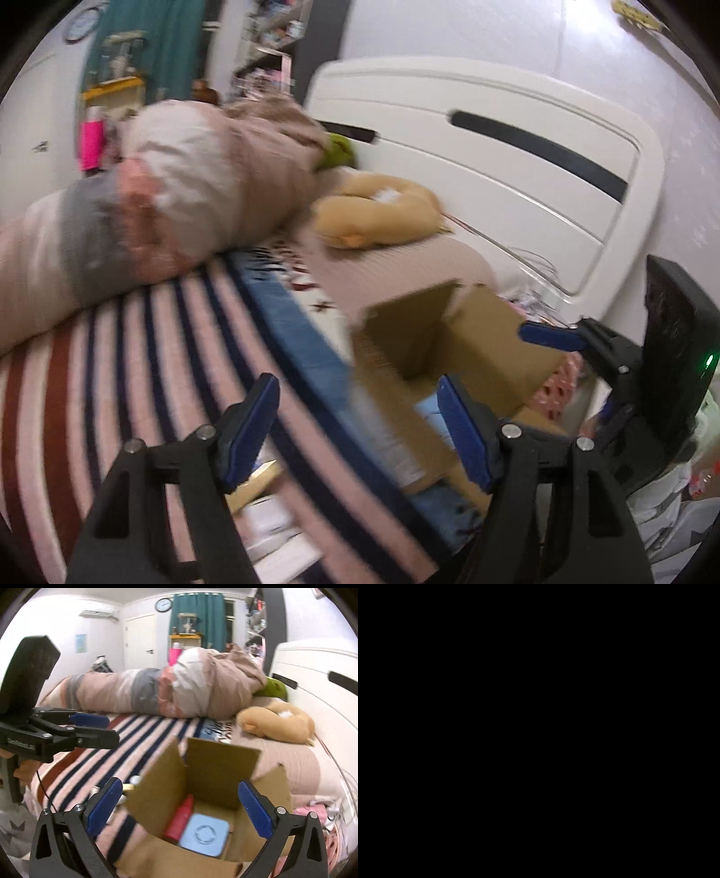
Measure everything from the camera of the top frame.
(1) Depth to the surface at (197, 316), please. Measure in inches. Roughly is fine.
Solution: It's roughly 17in from the lens.
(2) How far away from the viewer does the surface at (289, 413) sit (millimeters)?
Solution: Around 332mm.
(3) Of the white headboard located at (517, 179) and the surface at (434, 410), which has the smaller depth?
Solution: Closer: the surface at (434, 410)
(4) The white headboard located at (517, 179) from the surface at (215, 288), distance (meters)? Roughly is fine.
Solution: The distance is about 0.75m.
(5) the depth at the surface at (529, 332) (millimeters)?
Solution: Around 197mm.
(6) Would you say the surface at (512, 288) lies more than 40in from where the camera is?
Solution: no
